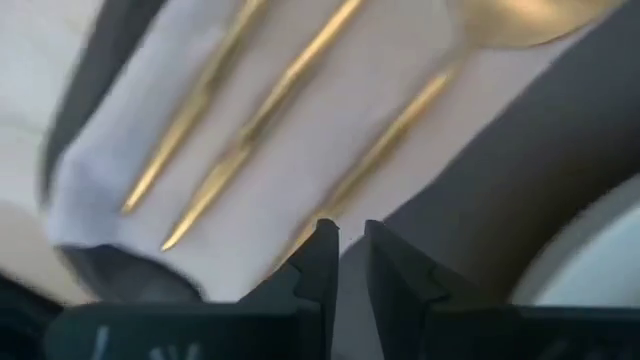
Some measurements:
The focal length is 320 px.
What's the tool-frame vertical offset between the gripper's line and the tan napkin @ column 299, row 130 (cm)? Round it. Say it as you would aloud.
up: three centimetres
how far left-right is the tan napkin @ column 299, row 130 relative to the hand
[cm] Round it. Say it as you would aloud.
left: two centimetres
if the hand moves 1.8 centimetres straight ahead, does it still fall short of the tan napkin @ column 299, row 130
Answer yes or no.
yes
